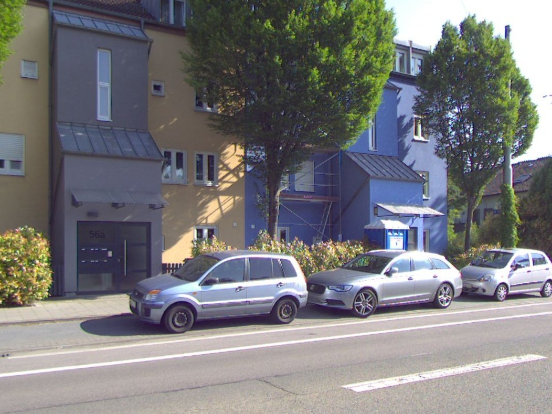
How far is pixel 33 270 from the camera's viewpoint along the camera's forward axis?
12.5 metres

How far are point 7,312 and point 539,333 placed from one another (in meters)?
10.5

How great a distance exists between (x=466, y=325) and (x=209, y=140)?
509 inches

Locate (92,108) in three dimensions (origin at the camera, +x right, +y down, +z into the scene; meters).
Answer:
(-5.88, -3.02, 16.56)

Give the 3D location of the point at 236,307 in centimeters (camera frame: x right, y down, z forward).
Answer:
(-85, 206, 1093)

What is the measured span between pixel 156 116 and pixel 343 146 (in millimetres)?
7750

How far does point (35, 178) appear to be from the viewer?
54.2ft

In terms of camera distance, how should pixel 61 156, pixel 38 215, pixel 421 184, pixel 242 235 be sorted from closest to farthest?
pixel 61 156 → pixel 38 215 → pixel 242 235 → pixel 421 184

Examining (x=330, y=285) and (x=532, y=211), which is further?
(x=532, y=211)

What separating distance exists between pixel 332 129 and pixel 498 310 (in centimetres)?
762

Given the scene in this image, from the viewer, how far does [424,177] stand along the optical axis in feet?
83.7

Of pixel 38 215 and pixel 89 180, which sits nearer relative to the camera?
pixel 89 180

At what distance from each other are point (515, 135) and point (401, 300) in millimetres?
12730

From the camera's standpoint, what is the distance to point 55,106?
15.9 meters

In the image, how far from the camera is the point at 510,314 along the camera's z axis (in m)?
10.6

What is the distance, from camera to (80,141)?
15.2 metres

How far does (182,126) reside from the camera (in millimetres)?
19209

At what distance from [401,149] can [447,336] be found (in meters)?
17.8

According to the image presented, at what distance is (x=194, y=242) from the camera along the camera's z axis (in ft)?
51.1

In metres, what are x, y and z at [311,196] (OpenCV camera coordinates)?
(1.44, -0.41, 21.23)

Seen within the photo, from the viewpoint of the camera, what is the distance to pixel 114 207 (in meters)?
15.3

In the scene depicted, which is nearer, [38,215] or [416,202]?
[38,215]

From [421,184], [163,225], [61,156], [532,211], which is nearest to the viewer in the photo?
[61,156]
